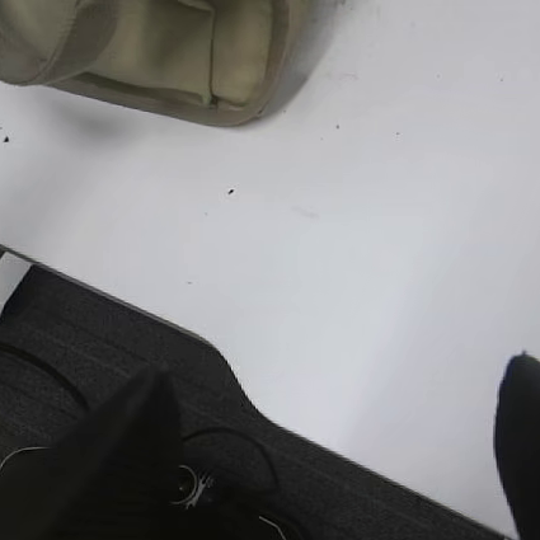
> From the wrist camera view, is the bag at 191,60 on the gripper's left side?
yes
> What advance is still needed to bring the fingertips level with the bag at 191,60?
0.281 metres
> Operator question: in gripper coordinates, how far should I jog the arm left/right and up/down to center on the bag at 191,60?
0.079 metres left, then 0.040 metres up
